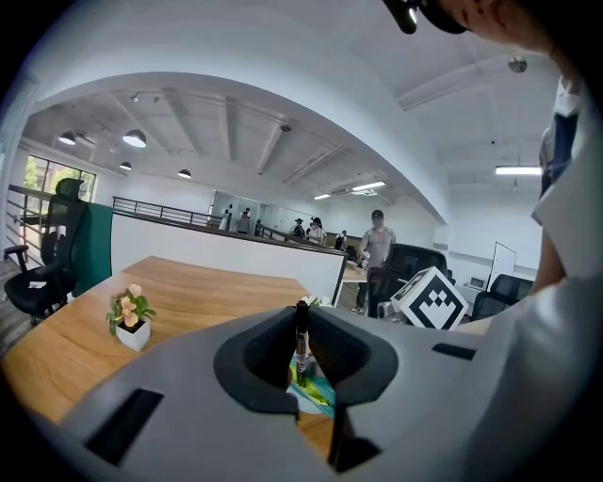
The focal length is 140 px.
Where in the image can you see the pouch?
[316,396]

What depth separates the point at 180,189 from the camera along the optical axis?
436.9 centimetres

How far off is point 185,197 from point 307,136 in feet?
16.115

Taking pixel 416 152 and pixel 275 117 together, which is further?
pixel 275 117

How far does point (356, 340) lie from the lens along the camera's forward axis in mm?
61

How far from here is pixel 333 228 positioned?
17.897 ft

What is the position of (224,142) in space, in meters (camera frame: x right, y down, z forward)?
(-2.428, -3.076, 3.773)

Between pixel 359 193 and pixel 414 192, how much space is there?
257.9cm

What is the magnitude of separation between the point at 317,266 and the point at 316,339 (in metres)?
1.029

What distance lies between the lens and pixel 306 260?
1.060 metres

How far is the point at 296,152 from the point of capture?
397.9 cm

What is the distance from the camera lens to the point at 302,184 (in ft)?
17.830

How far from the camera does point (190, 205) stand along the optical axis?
462.8 centimetres

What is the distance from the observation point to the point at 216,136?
347.8 cm

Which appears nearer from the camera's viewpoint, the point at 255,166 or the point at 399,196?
the point at 399,196

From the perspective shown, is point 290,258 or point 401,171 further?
point 401,171

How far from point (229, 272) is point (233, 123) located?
163.14 inches

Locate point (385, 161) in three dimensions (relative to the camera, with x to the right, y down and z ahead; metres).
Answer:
(1.019, -0.908, 1.422)

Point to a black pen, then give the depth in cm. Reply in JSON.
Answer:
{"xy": [300, 338], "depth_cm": 10.2}
